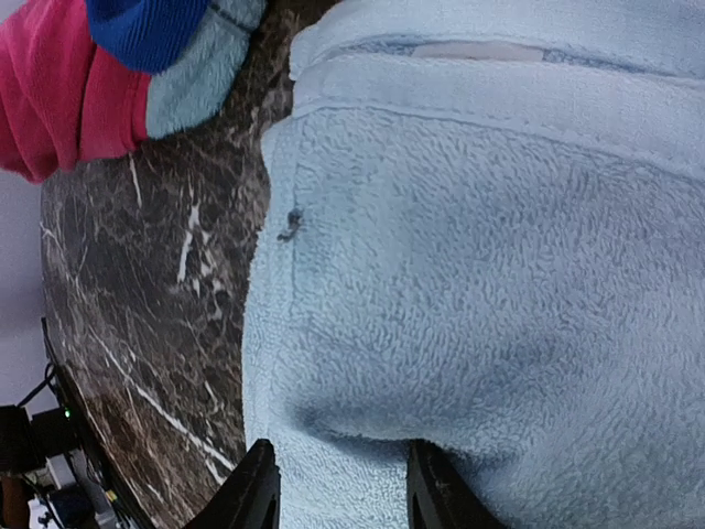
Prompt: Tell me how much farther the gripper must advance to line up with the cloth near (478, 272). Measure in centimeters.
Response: 0.5 centimeters

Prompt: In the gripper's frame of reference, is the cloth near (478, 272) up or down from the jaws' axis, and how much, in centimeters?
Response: Up: 5.3 centimeters

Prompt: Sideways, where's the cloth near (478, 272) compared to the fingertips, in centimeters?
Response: Right: 2.8 centimeters

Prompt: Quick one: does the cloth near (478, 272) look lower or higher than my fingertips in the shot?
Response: Higher

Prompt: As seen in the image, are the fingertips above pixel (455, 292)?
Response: No

